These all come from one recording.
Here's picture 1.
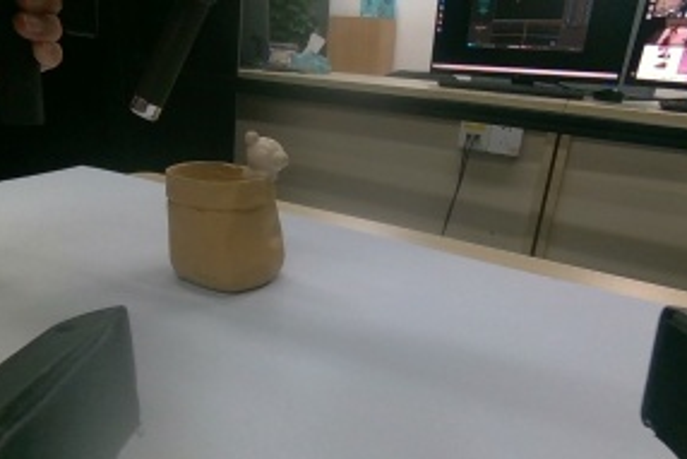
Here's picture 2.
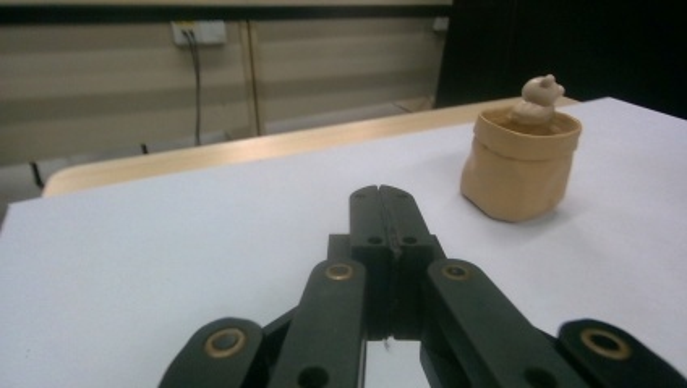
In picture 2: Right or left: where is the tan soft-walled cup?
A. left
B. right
B
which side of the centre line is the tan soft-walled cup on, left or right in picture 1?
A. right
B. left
B
